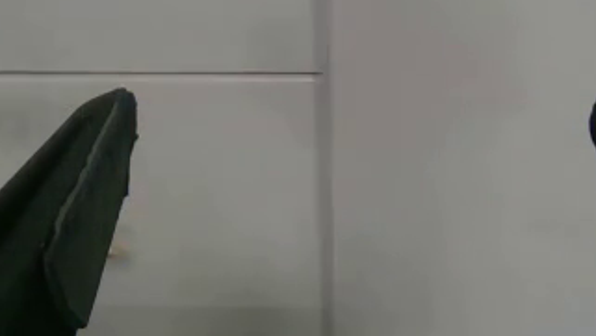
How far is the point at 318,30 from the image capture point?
0.922 feet

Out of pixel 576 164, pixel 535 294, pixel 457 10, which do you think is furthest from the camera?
pixel 535 294

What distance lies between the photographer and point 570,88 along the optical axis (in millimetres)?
303

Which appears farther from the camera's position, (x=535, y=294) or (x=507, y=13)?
(x=535, y=294)

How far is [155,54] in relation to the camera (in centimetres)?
29.5

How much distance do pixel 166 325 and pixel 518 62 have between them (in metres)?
0.365

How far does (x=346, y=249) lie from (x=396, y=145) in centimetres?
11.1

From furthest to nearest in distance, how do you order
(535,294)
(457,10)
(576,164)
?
1. (535,294)
2. (576,164)
3. (457,10)

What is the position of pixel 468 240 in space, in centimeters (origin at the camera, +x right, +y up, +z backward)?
(11.6, -4.9, -41.5)

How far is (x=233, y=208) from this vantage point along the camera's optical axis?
1.284ft

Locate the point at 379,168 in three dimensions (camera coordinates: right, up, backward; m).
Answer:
(0.048, 0.001, -0.357)

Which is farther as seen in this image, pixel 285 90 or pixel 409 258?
pixel 409 258

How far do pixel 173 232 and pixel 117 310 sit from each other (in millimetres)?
126

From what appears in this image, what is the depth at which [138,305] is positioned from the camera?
1.612 feet

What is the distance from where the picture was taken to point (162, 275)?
456mm

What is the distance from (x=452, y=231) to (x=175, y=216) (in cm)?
18.2

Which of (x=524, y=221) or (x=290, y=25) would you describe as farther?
(x=524, y=221)

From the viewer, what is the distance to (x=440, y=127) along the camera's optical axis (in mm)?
329

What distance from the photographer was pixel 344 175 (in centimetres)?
36.3

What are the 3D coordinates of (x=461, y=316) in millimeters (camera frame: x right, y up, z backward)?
(133, -120, -499)

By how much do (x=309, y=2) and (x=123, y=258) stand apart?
254 millimetres

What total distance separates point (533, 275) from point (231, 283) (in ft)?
0.738

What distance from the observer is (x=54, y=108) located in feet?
1.071
